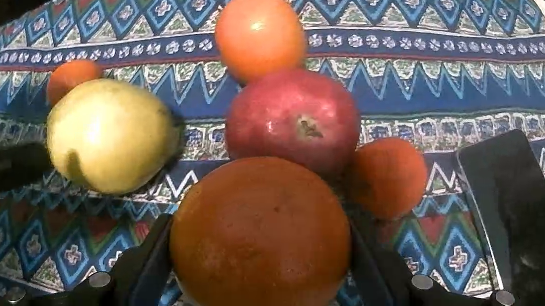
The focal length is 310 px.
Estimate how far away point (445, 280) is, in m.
0.148
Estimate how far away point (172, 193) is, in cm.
18.7
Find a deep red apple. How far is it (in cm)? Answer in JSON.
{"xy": [299, 116], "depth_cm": 13.5}
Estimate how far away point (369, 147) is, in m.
0.153
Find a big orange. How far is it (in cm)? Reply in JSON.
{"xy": [261, 235], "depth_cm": 8.8}
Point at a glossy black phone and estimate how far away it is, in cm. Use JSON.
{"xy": [509, 199], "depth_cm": 15.2}
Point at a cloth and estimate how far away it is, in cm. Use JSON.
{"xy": [446, 63], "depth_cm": 20.8}
